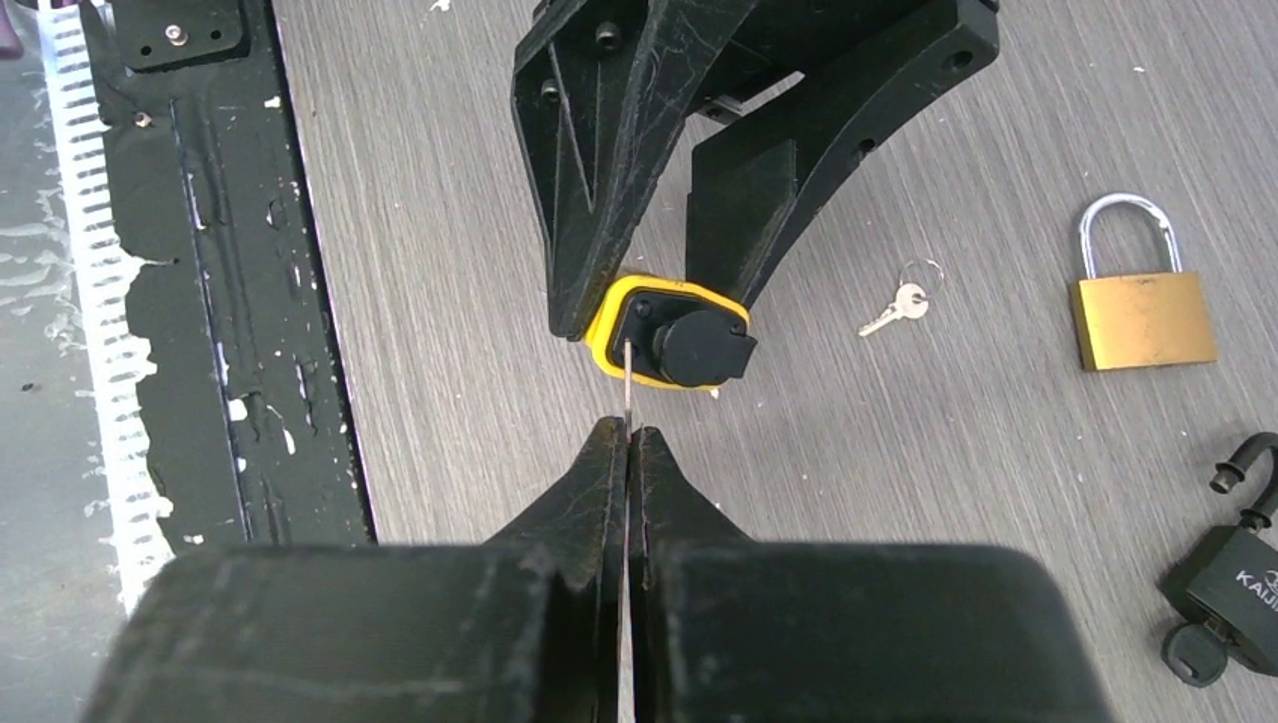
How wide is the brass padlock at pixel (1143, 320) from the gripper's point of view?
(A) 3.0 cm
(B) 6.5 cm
B
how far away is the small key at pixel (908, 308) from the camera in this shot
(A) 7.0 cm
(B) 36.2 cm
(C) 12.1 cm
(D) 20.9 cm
B
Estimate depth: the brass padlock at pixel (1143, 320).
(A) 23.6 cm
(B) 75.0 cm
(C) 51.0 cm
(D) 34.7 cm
D
